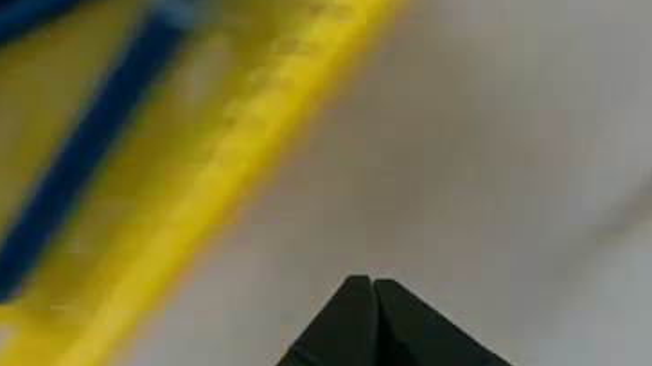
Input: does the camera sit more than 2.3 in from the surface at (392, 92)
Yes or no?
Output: yes
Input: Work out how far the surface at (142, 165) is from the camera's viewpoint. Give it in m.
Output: Its depth is about 0.141 m.
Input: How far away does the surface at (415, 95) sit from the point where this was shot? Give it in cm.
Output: That's 13.7 cm.
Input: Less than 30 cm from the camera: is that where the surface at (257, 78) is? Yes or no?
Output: yes
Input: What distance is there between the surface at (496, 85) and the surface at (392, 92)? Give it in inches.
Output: Straight line: 1.0 in.
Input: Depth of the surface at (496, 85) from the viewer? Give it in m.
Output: Looks like 0.138 m.
